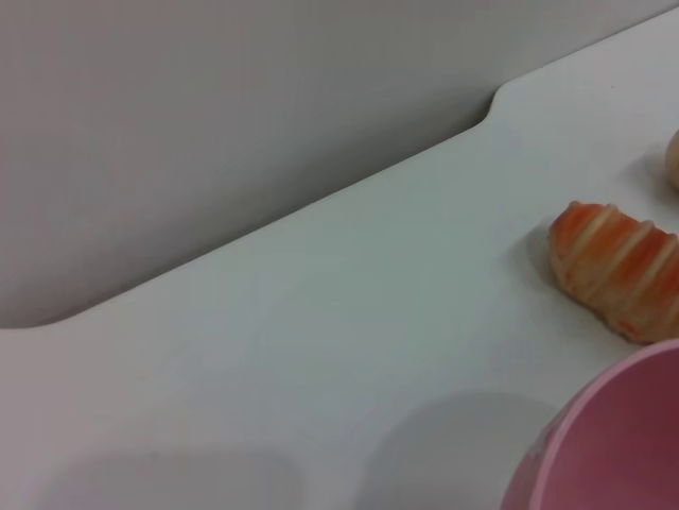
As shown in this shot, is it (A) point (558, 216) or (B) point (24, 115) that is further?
(A) point (558, 216)

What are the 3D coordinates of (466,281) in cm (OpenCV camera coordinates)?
(7.6, 1.3, 36.7)

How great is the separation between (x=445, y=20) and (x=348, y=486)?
279mm

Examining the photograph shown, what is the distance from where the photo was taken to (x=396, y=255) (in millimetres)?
374

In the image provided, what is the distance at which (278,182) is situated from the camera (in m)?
0.400

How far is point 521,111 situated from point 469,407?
0.830 ft

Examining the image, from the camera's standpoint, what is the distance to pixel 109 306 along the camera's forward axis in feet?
1.090

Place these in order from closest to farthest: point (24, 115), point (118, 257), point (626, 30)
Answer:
point (24, 115), point (118, 257), point (626, 30)

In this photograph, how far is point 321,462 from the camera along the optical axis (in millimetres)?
290

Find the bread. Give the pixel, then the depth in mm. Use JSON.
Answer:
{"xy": [621, 271], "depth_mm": 333}

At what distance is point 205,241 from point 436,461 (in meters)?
0.188

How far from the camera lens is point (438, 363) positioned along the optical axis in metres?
0.330

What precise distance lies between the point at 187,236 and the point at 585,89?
327 millimetres

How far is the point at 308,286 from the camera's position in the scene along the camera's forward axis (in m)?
0.353

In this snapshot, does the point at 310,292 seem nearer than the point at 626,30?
Yes

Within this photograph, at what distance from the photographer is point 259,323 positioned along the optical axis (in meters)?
0.334

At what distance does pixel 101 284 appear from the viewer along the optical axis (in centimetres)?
36.0

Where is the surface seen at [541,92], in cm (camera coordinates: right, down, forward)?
(15.9, -12.5, 49.4)
